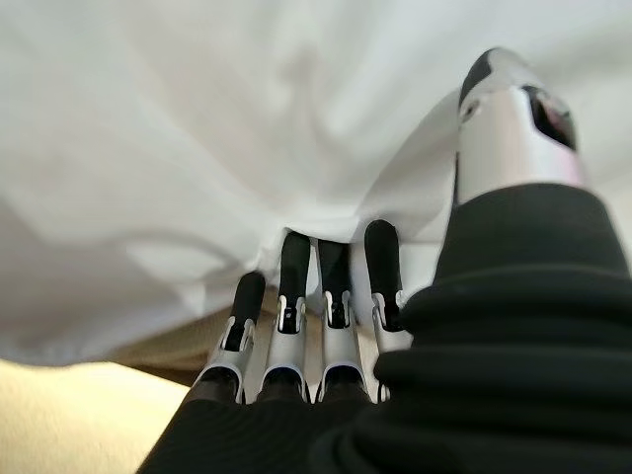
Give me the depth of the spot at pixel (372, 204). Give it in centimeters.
12.2
